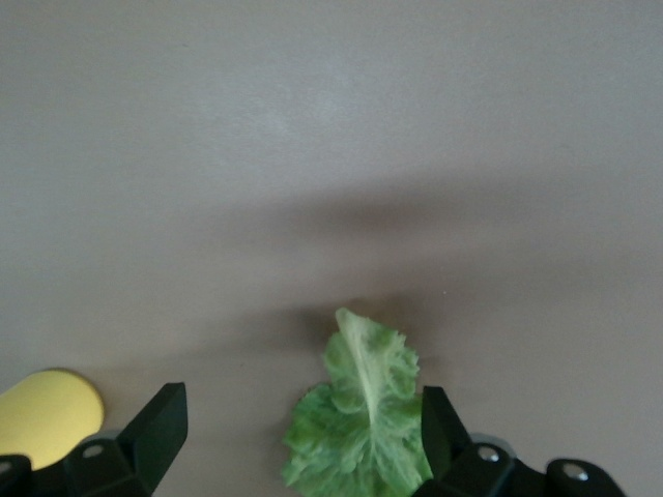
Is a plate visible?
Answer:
no
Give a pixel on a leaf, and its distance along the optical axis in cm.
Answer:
[363, 425], 27.1 cm
